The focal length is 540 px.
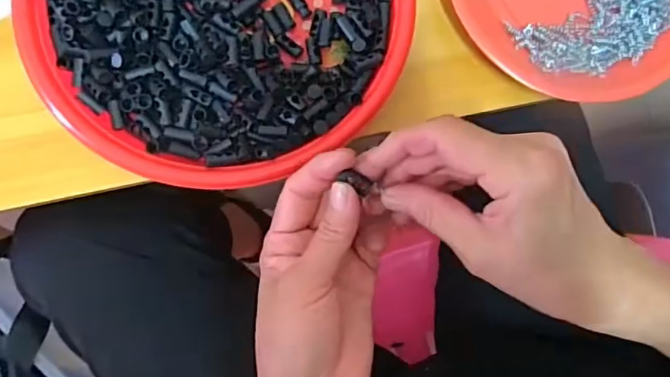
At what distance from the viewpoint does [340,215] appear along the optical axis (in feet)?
0.924

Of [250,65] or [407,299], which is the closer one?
[250,65]

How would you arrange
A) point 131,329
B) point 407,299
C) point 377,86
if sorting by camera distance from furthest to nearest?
point 407,299 > point 131,329 > point 377,86

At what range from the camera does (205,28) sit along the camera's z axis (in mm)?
343

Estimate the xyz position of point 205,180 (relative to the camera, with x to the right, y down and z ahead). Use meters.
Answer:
(-0.078, -0.006, 0.339)

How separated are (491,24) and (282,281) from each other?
227 millimetres

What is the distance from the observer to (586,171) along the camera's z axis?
1.404 feet

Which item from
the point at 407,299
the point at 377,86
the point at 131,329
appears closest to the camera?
the point at 377,86

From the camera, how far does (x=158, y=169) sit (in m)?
0.337

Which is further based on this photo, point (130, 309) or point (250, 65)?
point (130, 309)

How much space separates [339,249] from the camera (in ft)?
0.929

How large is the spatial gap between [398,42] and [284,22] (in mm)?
78

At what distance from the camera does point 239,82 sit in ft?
1.114

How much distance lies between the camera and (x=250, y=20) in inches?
14.00

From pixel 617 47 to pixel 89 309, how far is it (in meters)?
0.424

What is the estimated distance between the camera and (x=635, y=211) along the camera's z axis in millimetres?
631

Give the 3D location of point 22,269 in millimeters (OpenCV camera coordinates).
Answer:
(-215, 54, 402)

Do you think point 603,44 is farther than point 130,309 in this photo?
No

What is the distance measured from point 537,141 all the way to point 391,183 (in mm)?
85

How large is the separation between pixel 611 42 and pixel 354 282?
250mm

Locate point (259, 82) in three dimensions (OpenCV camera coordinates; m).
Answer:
(-0.047, -0.068, 0.342)

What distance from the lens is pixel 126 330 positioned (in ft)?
1.386

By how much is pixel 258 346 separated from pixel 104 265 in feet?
0.593
